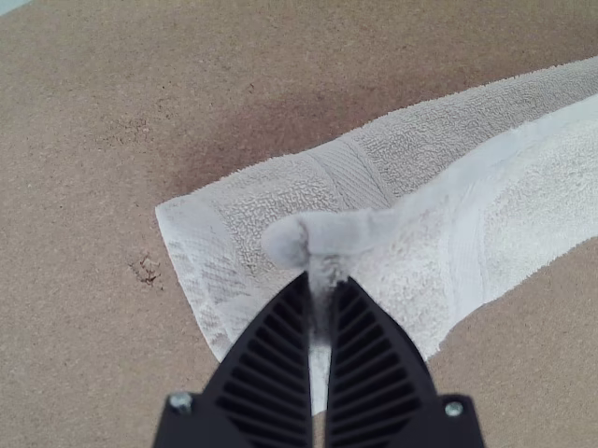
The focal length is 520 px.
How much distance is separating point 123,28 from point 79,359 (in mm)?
177

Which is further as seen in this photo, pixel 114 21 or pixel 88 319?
pixel 114 21

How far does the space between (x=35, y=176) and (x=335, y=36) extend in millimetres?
176

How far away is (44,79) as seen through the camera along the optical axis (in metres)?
0.23

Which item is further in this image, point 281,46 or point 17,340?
point 281,46

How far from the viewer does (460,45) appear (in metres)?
0.27

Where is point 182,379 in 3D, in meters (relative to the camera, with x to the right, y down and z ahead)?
(-0.063, 0.067, 0.219)

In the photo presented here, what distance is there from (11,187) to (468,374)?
0.26 m

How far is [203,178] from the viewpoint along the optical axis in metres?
0.24

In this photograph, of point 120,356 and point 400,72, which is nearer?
point 120,356

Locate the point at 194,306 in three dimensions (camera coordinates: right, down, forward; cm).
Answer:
(-5.7, 3.3, 22.3)

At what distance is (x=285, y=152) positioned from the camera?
0.24m

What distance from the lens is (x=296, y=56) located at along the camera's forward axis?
255mm

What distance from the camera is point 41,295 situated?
0.22m

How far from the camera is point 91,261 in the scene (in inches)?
8.76

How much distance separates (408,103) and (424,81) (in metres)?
0.02

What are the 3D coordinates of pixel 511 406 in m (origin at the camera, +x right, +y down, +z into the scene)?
(0.100, 0.092, 0.242)

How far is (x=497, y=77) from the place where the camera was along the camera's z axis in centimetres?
27.0

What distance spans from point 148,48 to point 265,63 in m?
0.07

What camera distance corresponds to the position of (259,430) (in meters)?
0.08

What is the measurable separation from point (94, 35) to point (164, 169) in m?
0.10
